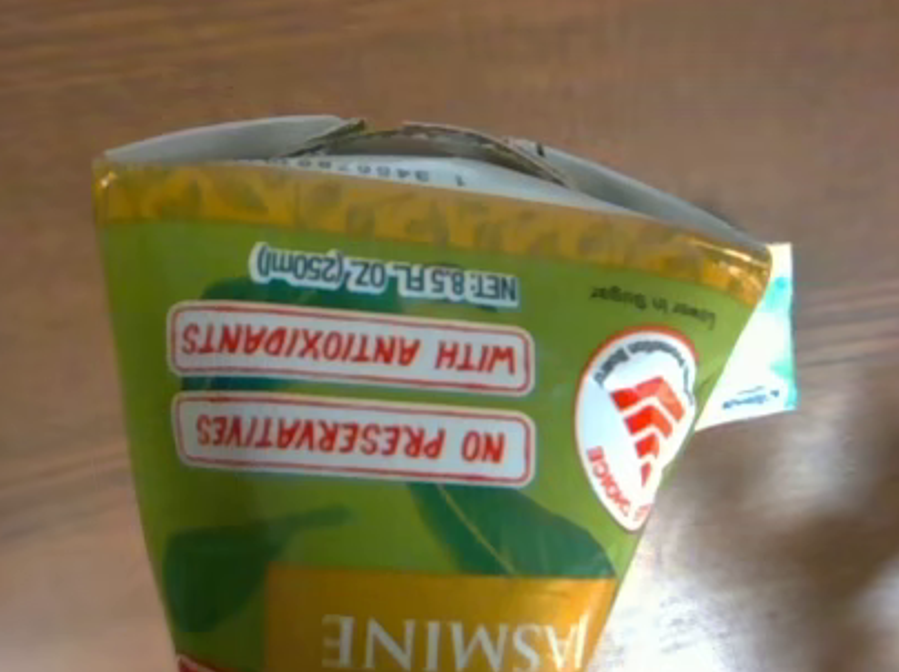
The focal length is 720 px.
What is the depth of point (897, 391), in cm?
36.1
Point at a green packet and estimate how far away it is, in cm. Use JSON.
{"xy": [431, 316], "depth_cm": 6.3}
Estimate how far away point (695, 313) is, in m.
0.070
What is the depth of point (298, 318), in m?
0.061
